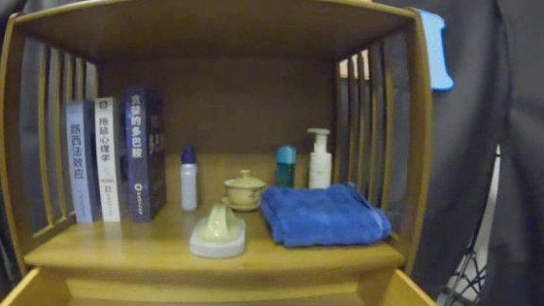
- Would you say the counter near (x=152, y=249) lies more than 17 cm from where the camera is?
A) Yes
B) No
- A
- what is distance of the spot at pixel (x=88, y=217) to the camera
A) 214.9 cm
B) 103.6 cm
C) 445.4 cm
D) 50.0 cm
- D
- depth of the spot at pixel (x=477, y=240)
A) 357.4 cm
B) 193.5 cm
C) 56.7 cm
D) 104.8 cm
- D
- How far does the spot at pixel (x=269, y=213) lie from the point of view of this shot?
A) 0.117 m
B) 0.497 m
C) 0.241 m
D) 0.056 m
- B
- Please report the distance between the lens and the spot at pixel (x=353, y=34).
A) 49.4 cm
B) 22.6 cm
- A
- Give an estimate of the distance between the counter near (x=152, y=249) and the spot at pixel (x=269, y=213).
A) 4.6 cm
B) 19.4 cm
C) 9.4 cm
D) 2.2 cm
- B
